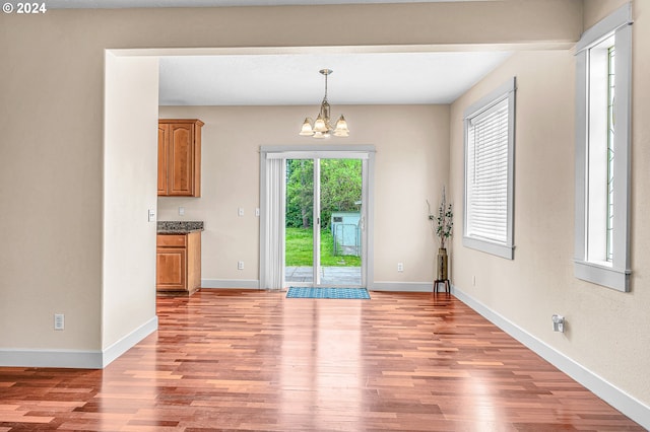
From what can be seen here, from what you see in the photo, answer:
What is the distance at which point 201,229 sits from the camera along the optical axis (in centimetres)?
663

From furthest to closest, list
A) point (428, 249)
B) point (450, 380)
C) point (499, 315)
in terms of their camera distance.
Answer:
point (428, 249) > point (499, 315) > point (450, 380)

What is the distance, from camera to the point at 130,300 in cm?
383

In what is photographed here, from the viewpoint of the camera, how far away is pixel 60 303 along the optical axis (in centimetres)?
336

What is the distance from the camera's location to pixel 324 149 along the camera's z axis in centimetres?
655

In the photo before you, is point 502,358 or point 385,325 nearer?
point 502,358

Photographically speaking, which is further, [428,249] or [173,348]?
[428,249]

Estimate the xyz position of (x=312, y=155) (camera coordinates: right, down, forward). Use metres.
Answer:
(-0.18, -0.87, 6.61)

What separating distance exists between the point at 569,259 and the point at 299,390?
213cm

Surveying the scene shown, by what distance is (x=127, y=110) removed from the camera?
3711 millimetres

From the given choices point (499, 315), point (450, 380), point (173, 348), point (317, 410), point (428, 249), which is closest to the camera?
point (317, 410)

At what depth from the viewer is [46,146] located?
335 cm

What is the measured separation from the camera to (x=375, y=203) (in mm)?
6566

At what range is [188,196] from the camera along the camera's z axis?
648 cm

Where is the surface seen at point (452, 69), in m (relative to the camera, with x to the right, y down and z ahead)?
(1.36, -1.56, 4.87)

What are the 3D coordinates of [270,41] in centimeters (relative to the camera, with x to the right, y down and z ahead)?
(-38, -123, 321)

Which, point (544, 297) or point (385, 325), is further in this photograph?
point (385, 325)

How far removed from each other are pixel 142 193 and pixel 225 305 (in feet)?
6.46

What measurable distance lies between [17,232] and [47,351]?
90cm

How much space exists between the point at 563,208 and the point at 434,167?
323 centimetres

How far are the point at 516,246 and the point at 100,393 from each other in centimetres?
357

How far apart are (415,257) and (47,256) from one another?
465 cm

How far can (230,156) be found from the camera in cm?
663
